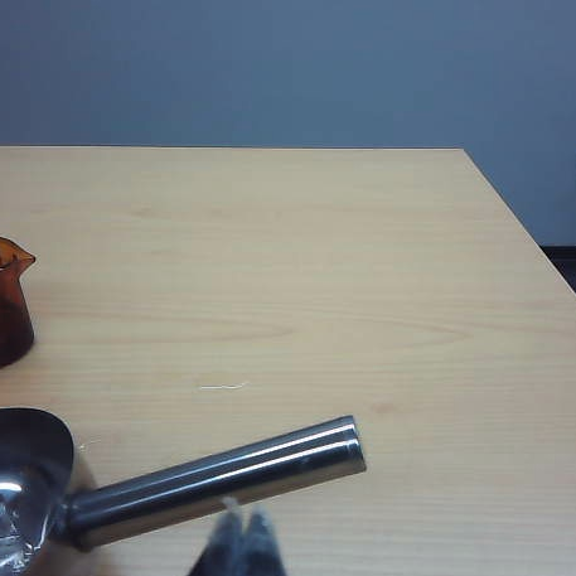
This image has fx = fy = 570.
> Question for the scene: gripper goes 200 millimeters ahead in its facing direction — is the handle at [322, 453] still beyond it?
nope
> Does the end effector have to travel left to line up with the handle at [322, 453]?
nope
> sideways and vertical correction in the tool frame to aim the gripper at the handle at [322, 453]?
right by 15 millimeters; down by 54 millimeters
